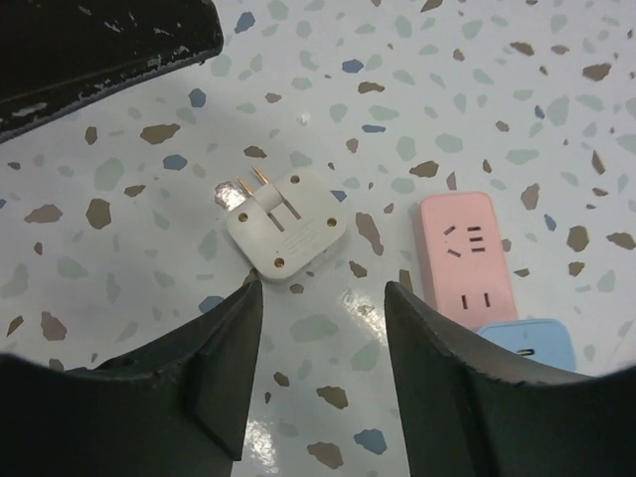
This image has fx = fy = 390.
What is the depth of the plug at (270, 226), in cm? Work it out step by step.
Actual size: about 6.6 cm
Edge pixels: (240, 250), (325, 184)
Apparent size = sqrt((325 - 240)^2 + (250 - 184)^2) = 108 px
Distance = focal length * actual size / apparent size = 390 * 6.6 / 108 = 23.8 cm
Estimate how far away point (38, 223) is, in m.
0.24
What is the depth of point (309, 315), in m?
0.24
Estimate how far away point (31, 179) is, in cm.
25.3
